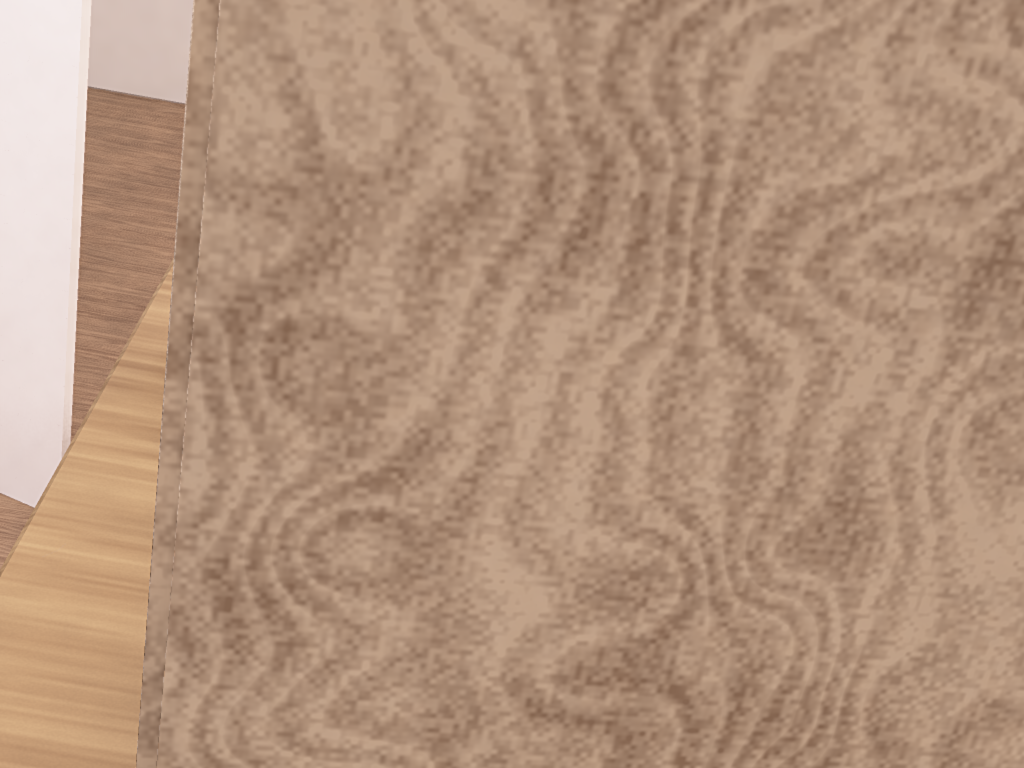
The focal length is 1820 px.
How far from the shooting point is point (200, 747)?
318 mm

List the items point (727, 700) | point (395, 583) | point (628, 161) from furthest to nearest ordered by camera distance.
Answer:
point (727, 700) → point (395, 583) → point (628, 161)

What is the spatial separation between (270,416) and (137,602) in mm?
269

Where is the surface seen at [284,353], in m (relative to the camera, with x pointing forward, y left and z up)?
(0.281, 0.035, 0.005)

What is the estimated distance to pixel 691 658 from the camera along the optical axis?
1.056 feet

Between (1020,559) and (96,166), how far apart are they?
245.5cm

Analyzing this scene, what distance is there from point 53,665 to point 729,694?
247 millimetres

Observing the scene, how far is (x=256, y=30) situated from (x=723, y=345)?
0.09 metres

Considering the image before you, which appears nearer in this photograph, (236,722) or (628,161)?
(628,161)

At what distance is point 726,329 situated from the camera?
0.946ft

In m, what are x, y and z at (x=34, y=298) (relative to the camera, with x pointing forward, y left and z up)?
(1.774, 0.465, 0.083)

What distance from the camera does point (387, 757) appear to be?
32.5 cm

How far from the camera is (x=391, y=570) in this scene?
0.997ft

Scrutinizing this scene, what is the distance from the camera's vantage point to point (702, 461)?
11.84 inches

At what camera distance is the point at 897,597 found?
0.32 metres

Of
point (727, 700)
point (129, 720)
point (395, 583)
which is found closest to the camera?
point (395, 583)

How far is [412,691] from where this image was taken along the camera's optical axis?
12.51 inches

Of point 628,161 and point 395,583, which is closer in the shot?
point 628,161

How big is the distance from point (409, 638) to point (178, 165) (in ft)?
8.07

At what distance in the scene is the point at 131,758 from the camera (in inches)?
18.91

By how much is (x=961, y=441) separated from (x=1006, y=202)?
44 mm

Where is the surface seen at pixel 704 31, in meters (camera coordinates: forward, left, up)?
(0.263, -0.028, 0.051)

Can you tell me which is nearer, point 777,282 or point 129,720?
point 777,282
